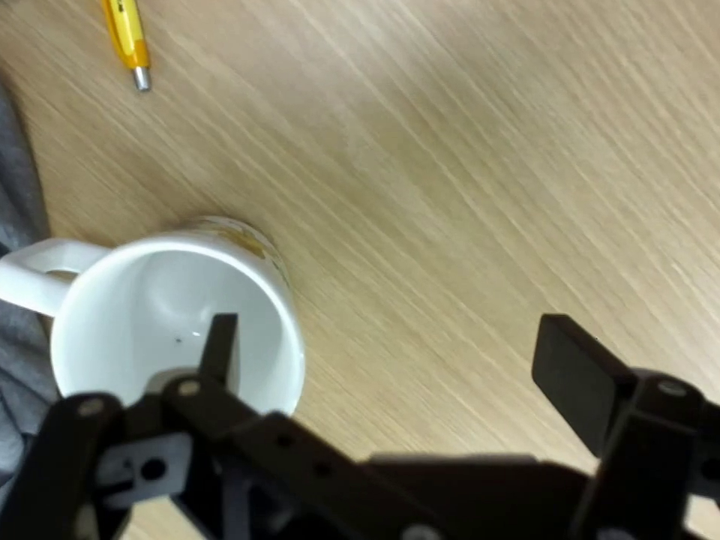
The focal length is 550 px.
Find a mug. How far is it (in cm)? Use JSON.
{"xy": [132, 312], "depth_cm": 26.0}
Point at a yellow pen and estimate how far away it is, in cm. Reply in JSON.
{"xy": [125, 28], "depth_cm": 24.7}
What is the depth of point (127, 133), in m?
0.270
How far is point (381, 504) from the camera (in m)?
0.075
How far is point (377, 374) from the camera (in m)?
0.302
